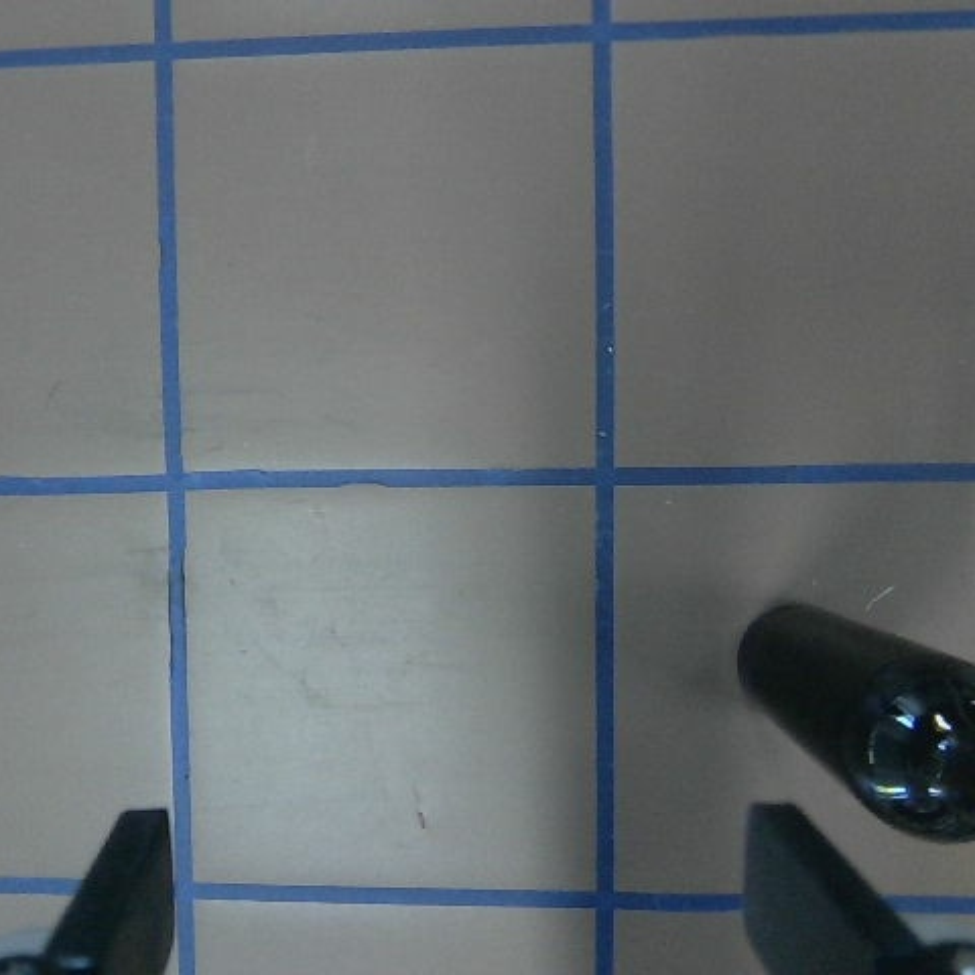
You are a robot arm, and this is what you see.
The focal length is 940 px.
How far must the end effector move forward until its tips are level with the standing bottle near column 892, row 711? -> About 19.3 centimeters.
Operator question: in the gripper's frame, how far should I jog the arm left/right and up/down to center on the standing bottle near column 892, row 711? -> It's 18.3 centimeters to the right and 4.8 centimeters down in the gripper's frame.
